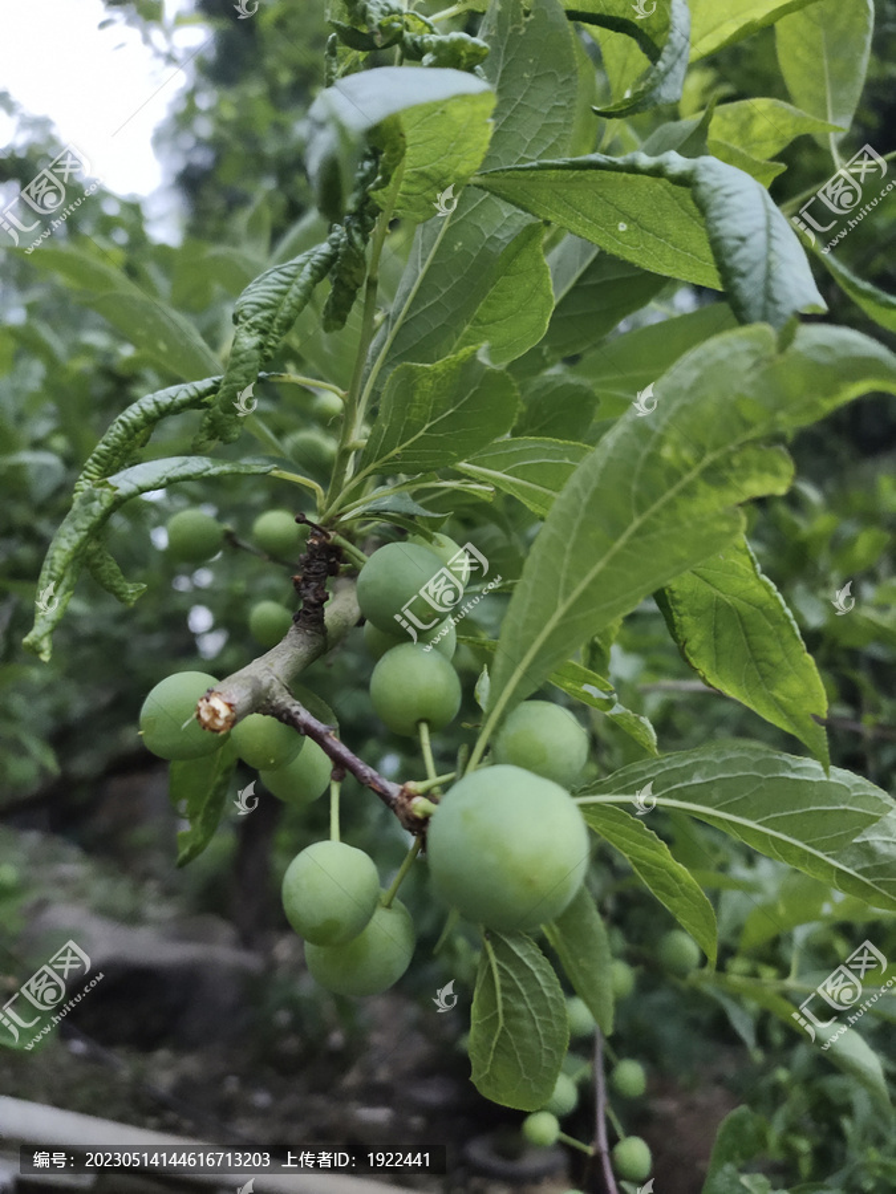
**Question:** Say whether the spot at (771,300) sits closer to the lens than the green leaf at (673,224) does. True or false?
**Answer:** True

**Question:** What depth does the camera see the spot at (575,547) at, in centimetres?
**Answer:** About 16.2cm

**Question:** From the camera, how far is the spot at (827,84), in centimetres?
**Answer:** About 24.9cm

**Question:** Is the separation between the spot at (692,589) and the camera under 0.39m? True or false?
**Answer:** True

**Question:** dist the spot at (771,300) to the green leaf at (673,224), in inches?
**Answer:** About 1.5in

